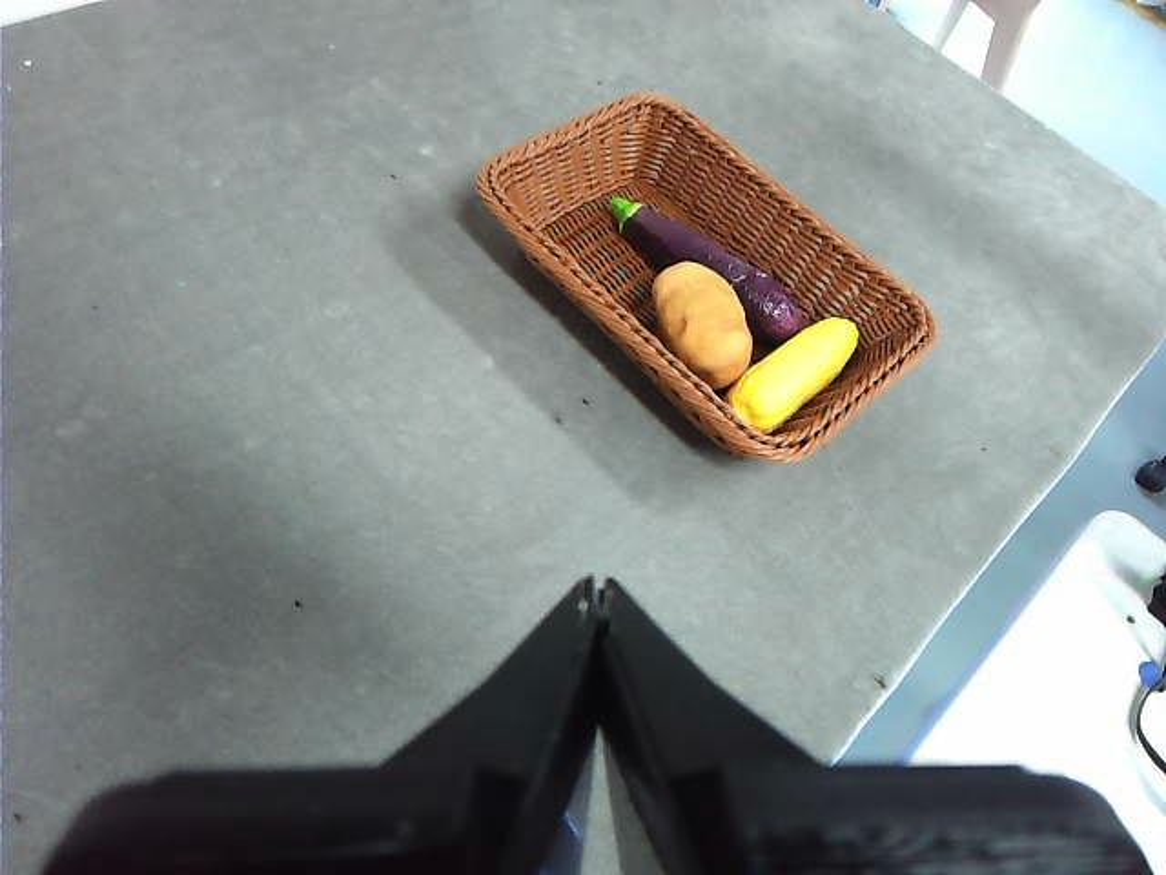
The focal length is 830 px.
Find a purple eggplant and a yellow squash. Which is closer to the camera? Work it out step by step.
Purple eggplant: pixel (715, 261), depth ≈ 58.7 cm
Yellow squash: pixel (791, 374), depth ≈ 52.0 cm
Depths: 52.0 < 58.7
Closer: yellow squash
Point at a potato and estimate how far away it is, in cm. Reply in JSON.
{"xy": [702, 321], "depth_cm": 53.0}
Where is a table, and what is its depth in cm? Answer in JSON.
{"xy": [274, 400], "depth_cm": 50.7}
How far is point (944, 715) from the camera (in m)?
0.489
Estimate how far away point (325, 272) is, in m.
0.568
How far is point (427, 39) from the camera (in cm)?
73.0
